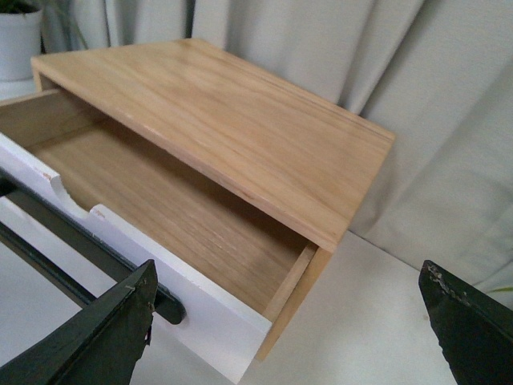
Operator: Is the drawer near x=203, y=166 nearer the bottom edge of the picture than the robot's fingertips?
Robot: No.
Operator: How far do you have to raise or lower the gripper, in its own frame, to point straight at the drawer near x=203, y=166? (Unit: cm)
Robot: It's 4.1 centimeters down.
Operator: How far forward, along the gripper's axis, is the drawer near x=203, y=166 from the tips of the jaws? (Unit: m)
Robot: The drawer near x=203, y=166 is 0.165 meters ahead.
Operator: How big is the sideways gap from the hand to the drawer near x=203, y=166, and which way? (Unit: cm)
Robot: 5.2 centimeters to the left, roughly.
